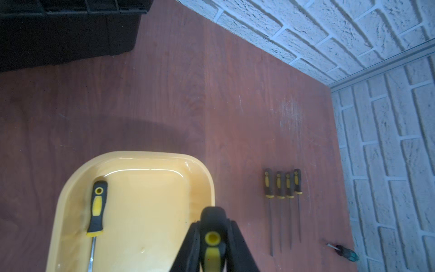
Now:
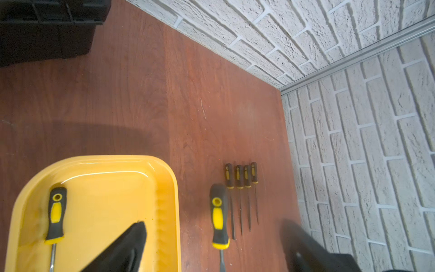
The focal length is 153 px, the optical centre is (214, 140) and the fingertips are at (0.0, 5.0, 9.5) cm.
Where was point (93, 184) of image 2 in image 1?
[131, 180]
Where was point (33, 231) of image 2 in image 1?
[77, 221]
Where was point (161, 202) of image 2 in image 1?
[195, 205]
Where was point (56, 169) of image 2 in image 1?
[99, 162]
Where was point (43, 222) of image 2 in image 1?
[86, 214]
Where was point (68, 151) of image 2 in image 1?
[110, 146]
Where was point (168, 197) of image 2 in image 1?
[203, 200]
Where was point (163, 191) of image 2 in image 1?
[198, 193]
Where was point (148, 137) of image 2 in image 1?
[184, 135]
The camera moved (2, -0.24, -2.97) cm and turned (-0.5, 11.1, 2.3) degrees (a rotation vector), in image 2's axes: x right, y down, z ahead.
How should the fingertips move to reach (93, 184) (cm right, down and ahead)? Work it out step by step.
Same point in image 1: (131, 180)
Lens distortion: small
Corrected for the turn = (131, 180) rotated by (0.5, -11.1, -2.3) degrees = (90, 188)
Parallax in y = 188 − 184 = 4 px, too small to triangulate
Estimated depth ≈ 22.7 cm
Right of the camera ≈ -17.9 cm
Down from the camera ≈ 6.2 cm
From the fingertips = (right, down, depth) − fingertips = (-17.9, 6.2, 22.7) − (0.0, 5.0, 9.5) = (-17.9, 1.2, 13.2) cm
If I closed now, would that point be between the fingertips? no
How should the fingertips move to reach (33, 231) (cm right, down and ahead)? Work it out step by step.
Same point in image 1: (77, 221)
Lens distortion: small
Corrected for the turn = (77, 221) rotated by (0.5, -11.1, -2.3) degrees = (17, 245)
Parallax in x = 17 − 33 = -16 px
Pixels from centre = 17 − 214 = -197 px
Depth = (focal length × move right − pixels from centre × move ahead) ÷ parallax = (153 × 2 − (-197) × (-2.97)) ÷ (-16) = (306 − 585.09) ÷ (-16) = -279.09 ÷ (-16) = 17.4 cm
Right of the camera ≈ -20.7 cm
Down from the camera ≈ 9.7 cm
From the fingertips = (right, down, depth) − fingertips = (-20.7, 9.7, 17.4) − (0.0, 5.0, 9.5) = (-20.7, 4.7, 7.9) cm
If I closed now, would that point be between the fingertips? no
